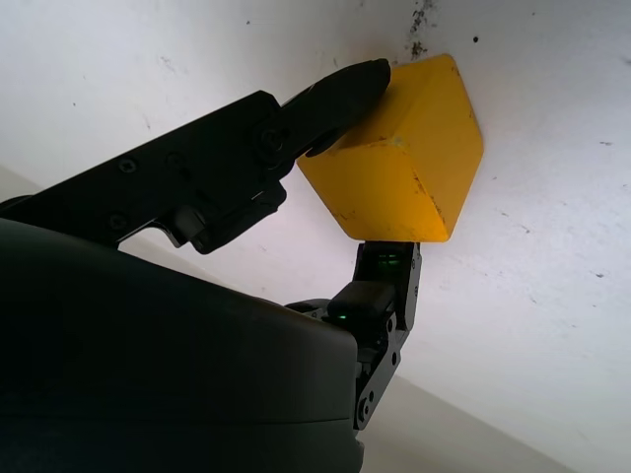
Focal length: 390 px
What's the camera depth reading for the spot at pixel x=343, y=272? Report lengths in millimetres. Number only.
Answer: 365
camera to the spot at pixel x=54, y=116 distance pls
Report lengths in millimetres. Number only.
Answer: 356
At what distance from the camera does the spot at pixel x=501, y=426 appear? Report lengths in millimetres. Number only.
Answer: 633
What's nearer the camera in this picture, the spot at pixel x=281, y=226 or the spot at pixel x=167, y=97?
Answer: spot at pixel x=167, y=97
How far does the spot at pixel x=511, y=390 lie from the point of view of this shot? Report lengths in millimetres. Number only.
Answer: 448
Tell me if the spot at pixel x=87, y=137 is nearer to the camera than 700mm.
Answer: yes
